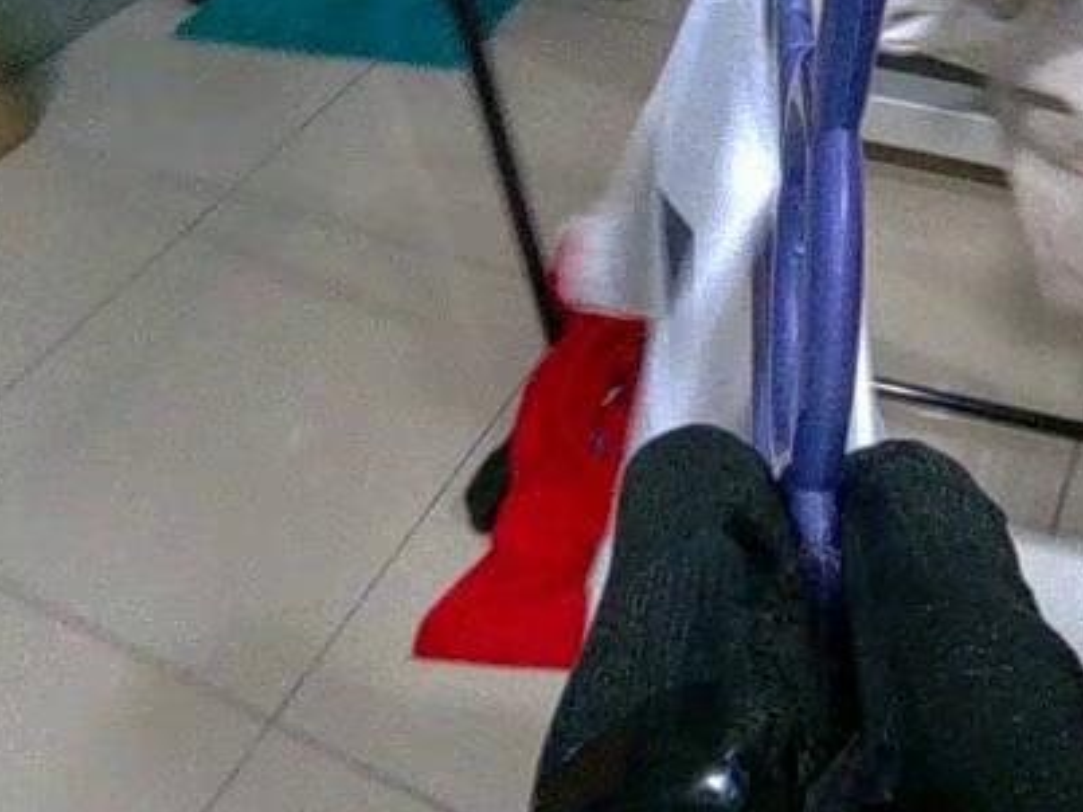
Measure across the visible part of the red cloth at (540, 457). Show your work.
Actual size: about 31.6 cm
Edges: (494, 662), (573, 311)
Size in pixels = sqrt((573 - 494)^2 + (662 - 311)^2) = 360 px
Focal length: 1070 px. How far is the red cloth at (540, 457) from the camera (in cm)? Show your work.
Distance = focal length * actual size / size in pixels = 1070 * 31.6 / 360 = 93.9 cm
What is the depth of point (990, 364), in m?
1.005
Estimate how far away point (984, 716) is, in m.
0.061
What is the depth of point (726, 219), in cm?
14.6
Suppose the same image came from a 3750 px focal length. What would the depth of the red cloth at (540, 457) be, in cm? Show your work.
Distance = focal length * actual size / size in pixels = 3750 * 31.6 / 360 = 329.2 cm
